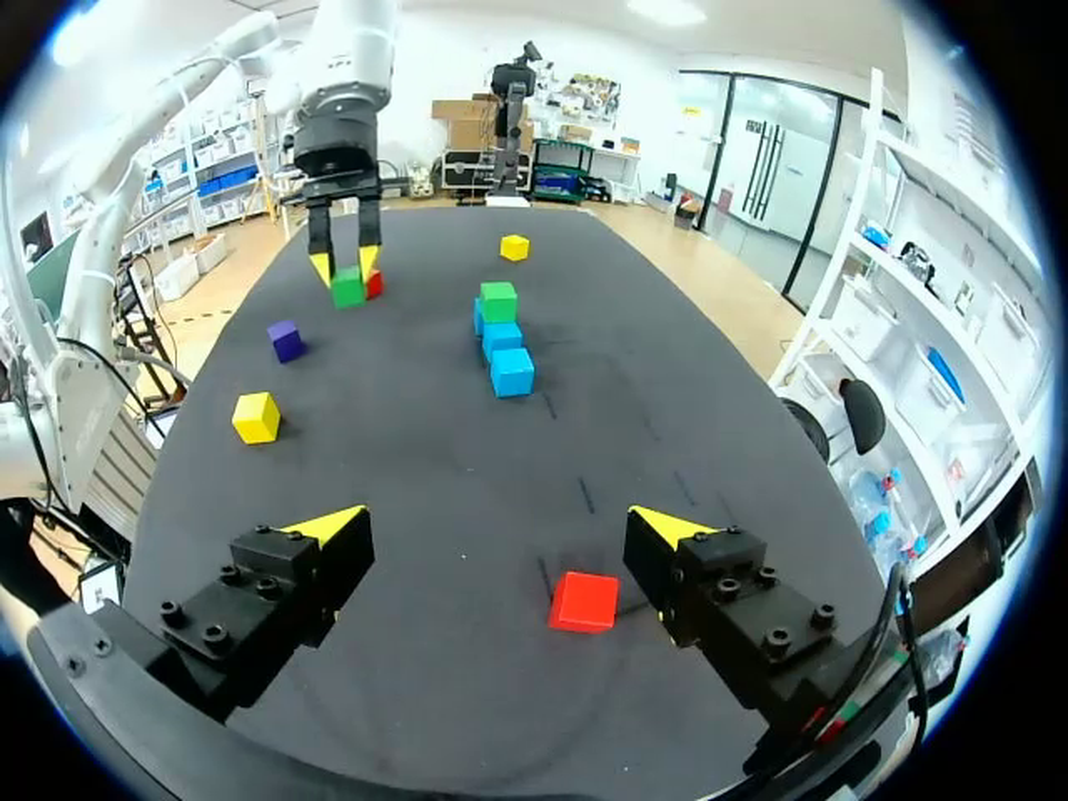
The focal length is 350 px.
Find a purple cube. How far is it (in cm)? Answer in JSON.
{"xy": [284, 332], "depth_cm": 29.8}
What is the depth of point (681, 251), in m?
2.94
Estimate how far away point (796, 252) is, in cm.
247.4
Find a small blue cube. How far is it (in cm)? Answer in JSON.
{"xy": [509, 367], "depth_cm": 29.1}
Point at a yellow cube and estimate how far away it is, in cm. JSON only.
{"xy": [257, 416], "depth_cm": 22.1}
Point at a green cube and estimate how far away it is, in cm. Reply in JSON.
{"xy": [498, 296], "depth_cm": 31.7}
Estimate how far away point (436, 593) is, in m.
0.18
